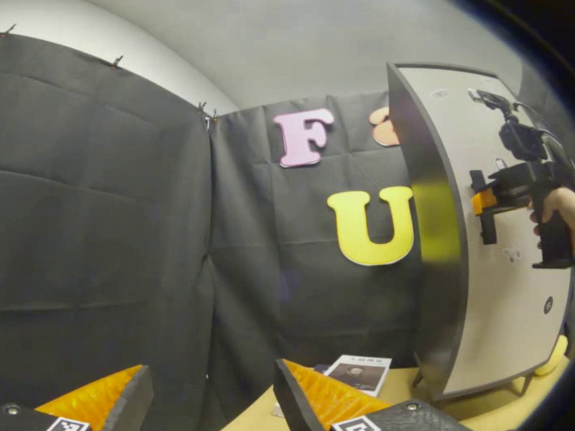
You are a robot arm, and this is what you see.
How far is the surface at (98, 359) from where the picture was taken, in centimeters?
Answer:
The depth is 46.1 centimeters.
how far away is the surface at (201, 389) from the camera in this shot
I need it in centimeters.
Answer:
Its depth is about 81.3 centimeters.
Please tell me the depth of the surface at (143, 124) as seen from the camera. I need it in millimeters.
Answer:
849 millimeters.
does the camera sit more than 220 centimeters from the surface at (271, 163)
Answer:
no
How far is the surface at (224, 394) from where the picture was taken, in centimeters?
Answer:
The depth is 92.6 centimeters.
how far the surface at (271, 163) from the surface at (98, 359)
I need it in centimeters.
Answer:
That's roughly 110.3 centimeters.
